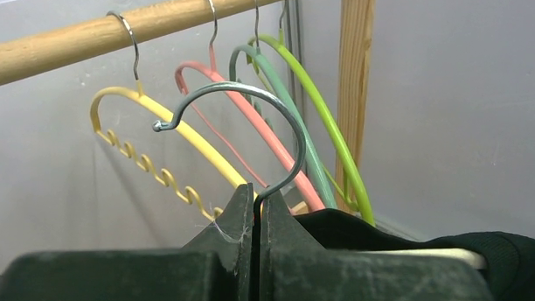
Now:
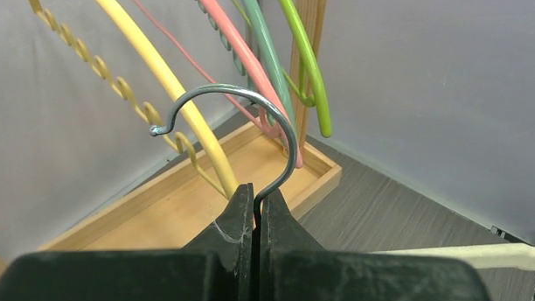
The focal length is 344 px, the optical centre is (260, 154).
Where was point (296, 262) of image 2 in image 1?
on the gripper
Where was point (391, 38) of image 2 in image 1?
[433, 122]
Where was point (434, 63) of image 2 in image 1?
[481, 144]
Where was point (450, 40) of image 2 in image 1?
[494, 123]
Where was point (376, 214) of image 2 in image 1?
out of view
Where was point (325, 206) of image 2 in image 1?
hidden
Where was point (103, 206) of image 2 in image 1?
hidden
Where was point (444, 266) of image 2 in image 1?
on the gripper
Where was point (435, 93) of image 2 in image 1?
[486, 173]
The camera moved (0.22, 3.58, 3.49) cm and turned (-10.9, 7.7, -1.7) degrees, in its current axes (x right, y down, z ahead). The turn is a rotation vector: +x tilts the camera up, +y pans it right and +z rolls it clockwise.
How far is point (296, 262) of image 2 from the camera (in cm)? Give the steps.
In image 1: it moves with the camera, so can't triangulate
Depth by eye ≈ 3.6 cm
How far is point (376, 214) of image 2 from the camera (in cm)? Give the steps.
In image 1: out of view, so can't triangulate
Depth by eye ≈ 67.5 cm
